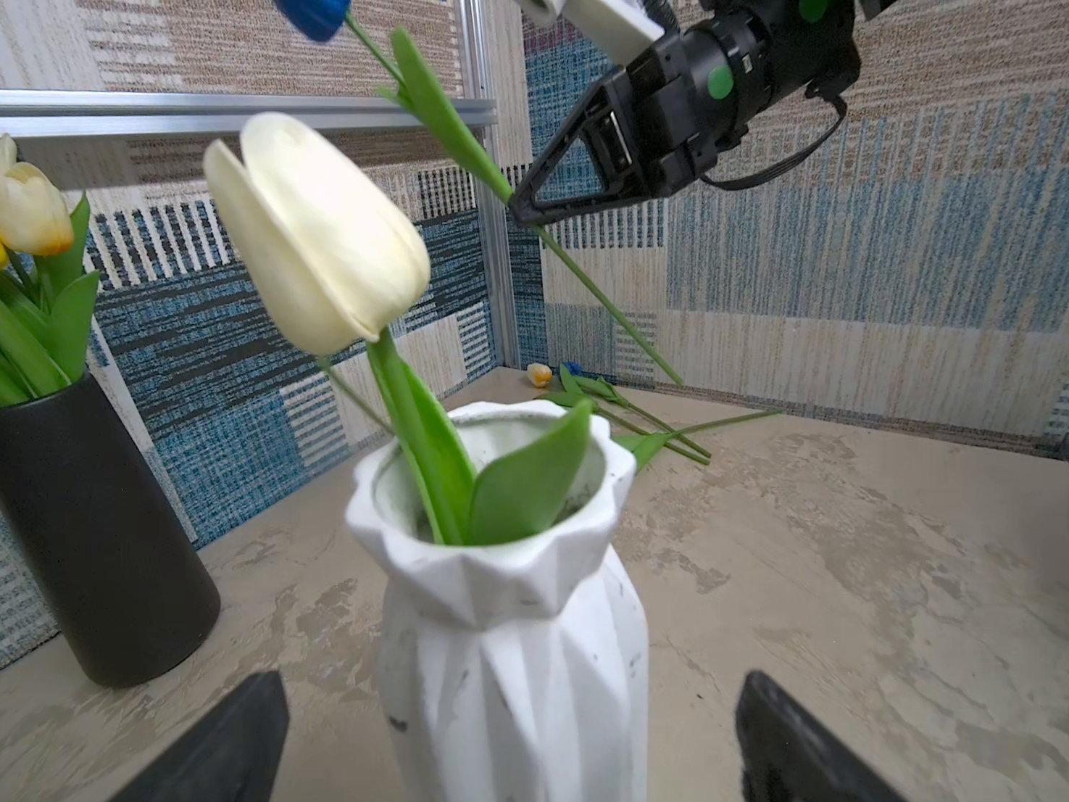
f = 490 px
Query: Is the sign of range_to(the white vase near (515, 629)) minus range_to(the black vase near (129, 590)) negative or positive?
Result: Negative.
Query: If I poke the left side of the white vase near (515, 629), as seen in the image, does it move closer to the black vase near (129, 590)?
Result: No.
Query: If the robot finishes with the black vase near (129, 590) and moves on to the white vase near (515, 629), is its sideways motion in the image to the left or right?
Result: Right.
